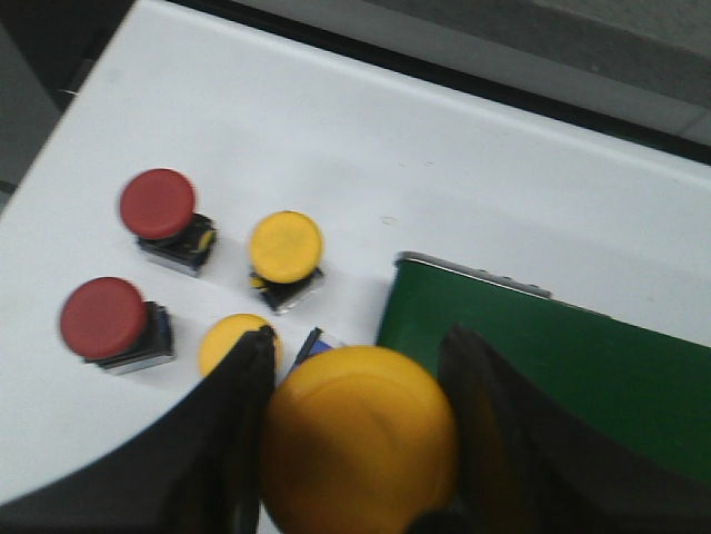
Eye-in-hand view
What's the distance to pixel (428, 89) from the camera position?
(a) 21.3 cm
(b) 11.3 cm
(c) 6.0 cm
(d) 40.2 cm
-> d
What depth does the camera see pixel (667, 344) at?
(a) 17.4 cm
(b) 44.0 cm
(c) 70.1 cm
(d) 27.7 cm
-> d
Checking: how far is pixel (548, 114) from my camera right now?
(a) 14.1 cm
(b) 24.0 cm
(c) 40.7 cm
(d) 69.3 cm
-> c
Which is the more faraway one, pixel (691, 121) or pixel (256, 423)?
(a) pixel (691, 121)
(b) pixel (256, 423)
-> a
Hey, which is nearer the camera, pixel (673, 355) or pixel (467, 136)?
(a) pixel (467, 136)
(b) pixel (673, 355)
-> b
